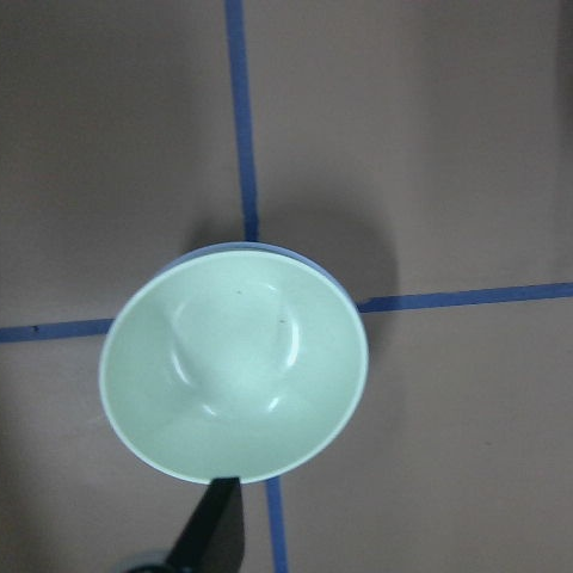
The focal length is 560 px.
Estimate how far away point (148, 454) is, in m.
0.335
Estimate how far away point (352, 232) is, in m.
0.381
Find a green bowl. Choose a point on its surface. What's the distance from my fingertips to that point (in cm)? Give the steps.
Where the fingertips would meet: pixel (407, 486), depth ≈ 16.0 cm
Green bowl: pixel (233, 369), depth ≈ 38.1 cm
Ahead = object depth - fingertip depth = 38.1 - 16.0 = 22.1 cm
Right of the fingertips ≈ -10.3 cm
Down from the fingertips ≈ -0.1 cm
Total distance = sqrt(ahead^2 + right^2 + down^2) = sqrt(22.1^2 + (-10.3)^2 + (-0.1)^2) = 24.4 cm
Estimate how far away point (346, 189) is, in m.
0.373
